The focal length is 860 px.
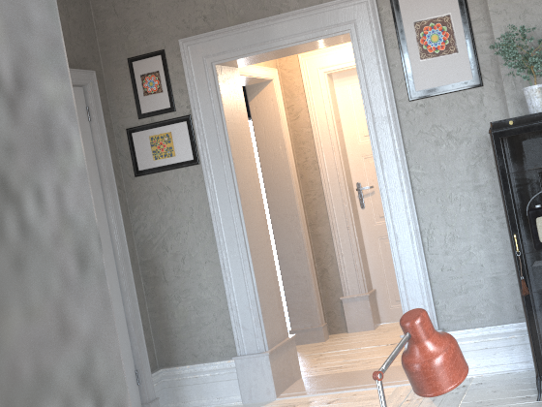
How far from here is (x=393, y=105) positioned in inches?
202

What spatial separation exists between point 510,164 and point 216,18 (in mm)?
2241

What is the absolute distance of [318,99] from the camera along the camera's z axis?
7.23 m

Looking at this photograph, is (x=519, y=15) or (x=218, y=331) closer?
(x=519, y=15)

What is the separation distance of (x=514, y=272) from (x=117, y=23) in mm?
3065

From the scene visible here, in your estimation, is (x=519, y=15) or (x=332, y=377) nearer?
(x=519, y=15)

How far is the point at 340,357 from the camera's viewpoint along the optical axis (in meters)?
6.45

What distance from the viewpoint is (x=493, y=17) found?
469 cm

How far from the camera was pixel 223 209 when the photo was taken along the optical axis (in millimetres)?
5644

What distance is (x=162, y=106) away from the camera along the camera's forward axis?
18.9ft

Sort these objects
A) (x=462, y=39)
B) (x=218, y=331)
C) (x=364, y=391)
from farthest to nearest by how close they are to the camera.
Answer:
(x=218, y=331) → (x=364, y=391) → (x=462, y=39)

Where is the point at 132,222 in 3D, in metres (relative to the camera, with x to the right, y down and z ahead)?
(-0.93, 0.12, 5.93)

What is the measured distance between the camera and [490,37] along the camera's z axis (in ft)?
16.1

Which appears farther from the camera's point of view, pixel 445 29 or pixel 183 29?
pixel 183 29

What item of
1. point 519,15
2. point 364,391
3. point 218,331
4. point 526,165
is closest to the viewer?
point 526,165

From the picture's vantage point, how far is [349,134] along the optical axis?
24.1 ft

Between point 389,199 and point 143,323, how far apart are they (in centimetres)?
188

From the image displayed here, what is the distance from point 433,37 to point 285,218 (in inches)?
101

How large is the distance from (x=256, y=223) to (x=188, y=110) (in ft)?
2.86

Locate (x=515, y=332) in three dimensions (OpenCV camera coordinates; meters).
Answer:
(1.44, 0.76, 4.98)

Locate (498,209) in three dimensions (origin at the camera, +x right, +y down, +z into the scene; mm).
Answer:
(1346, 41, 4981)

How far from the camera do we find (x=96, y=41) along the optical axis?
5.89 meters

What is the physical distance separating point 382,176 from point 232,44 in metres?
1.30
